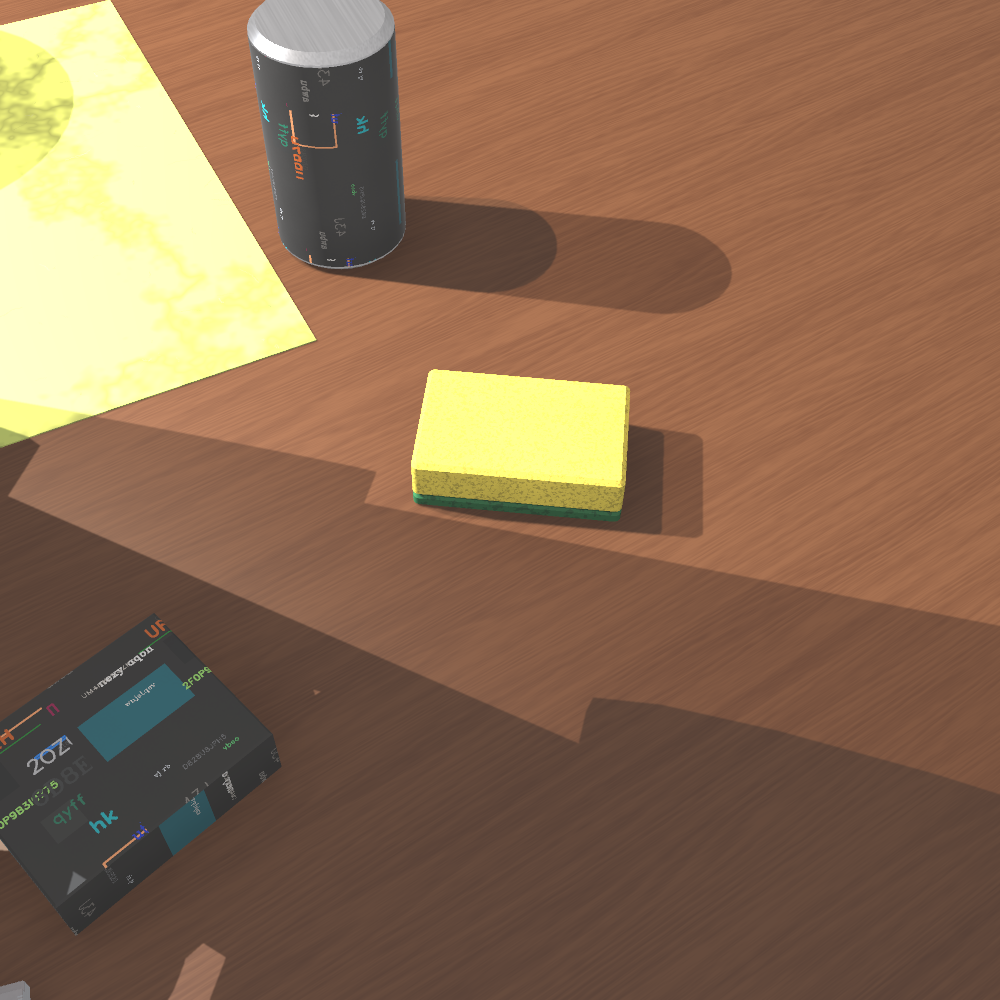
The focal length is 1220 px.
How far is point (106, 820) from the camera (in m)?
0.410
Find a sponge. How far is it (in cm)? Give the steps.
Position in the image: (522, 445)
Endpoints: (417, 435), (626, 454)
Size in pixels = sqrt((626 - 417)^2 + (454 - 435)^2) = 210 px
Real size ≈ 8.9 cm
Depth = focal length * real size / size in pixels = 1220 * 8.9 / 210 = 51.7 cm
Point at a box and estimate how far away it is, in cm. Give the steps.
Position in the image: (123, 769)
Endpoints: (51, 685), (183, 846)
Size in pixels = sqrt((183 - 51)^2 + (846 - 685)^2) = 208 px
Real size ≈ 7.6 cm
Depth = focal length * real size / size in pixels = 1220 * 7.6 / 208 = 44.6 cm
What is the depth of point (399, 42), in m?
0.756
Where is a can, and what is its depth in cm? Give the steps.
Position in the image: (331, 127)
Endpoints: (264, 136), (400, 129)
Size in pixels = sqrt((400 - 264)^2 + (136 - 129)^2) = 136 px
Real size ≈ 6.4 cm
Depth = focal length * real size / size in pixels = 1220 * 6.4 / 136 = 57.4 cm
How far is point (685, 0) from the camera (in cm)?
79.2
